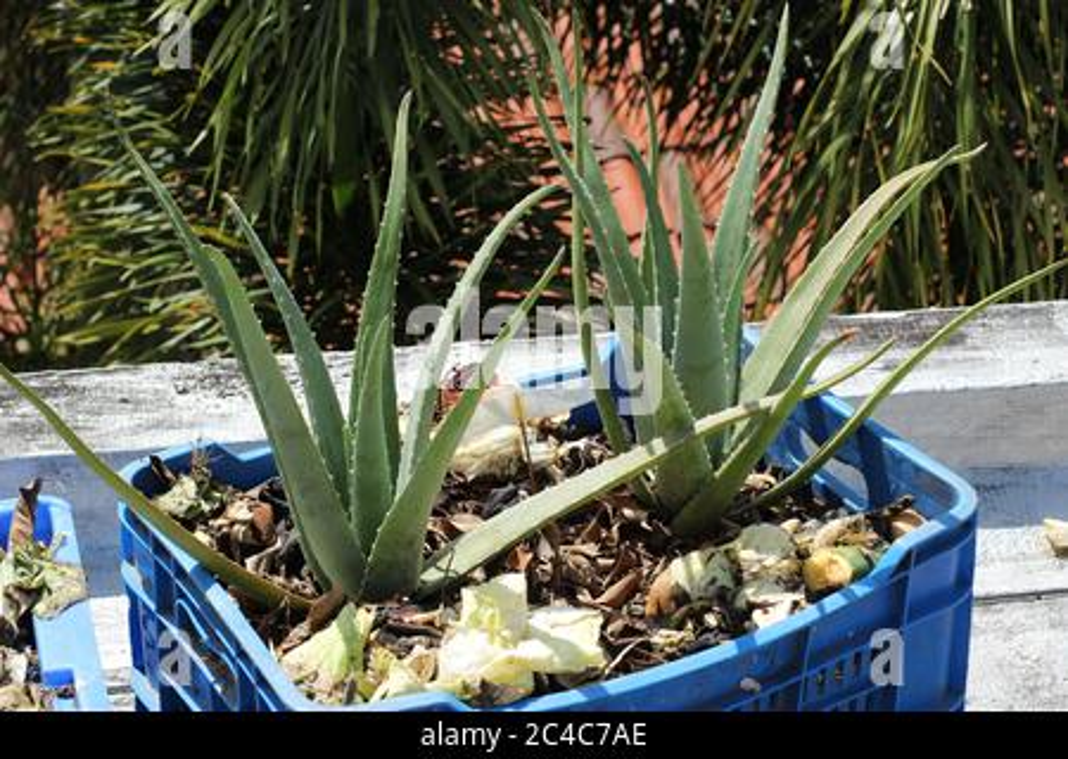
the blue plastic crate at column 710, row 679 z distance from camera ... 1.85 m
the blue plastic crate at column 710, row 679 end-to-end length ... 0.55 m
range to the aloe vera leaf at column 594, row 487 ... 1.94 m
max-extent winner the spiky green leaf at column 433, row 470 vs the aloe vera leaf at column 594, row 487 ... the aloe vera leaf
